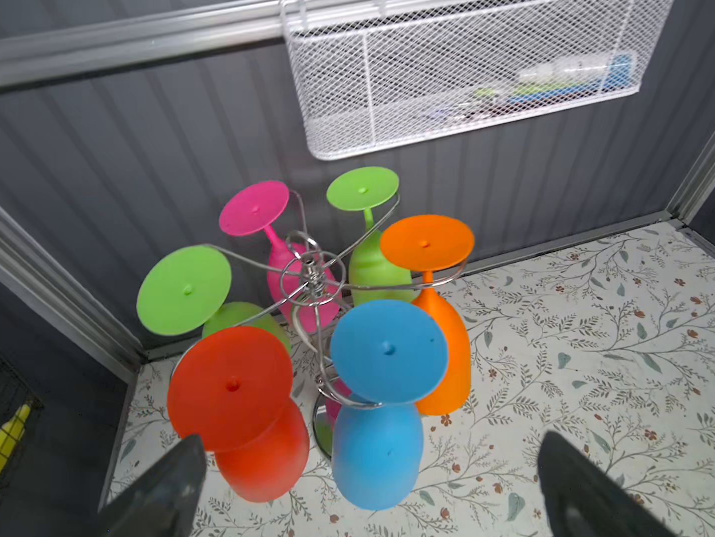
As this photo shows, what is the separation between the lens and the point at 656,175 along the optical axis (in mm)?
665

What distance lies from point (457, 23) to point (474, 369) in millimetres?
455

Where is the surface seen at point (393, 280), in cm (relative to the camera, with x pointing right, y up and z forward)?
(4.1, -1.3, 37.1)

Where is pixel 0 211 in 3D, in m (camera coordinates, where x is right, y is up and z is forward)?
(-0.460, 0.070, 0.452)

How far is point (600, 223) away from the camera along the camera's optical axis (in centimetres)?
73.2

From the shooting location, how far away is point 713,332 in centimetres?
53.0

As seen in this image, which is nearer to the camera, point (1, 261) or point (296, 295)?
point (296, 295)

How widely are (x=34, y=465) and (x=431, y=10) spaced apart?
0.729 m

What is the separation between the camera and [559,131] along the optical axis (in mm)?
547

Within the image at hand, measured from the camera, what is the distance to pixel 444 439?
19.37 inches

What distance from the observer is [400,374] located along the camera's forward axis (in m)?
0.204

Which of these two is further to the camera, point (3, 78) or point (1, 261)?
point (1, 261)

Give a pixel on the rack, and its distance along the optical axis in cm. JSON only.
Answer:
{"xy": [313, 276], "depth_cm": 28.5}

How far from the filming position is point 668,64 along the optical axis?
50.2cm

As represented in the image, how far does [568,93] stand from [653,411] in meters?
0.439

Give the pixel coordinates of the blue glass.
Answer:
(377, 459)

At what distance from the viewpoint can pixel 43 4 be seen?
332 millimetres

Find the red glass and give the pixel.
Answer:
(264, 459)

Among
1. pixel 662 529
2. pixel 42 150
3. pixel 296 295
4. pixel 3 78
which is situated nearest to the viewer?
pixel 662 529

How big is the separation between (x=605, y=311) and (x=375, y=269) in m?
0.474
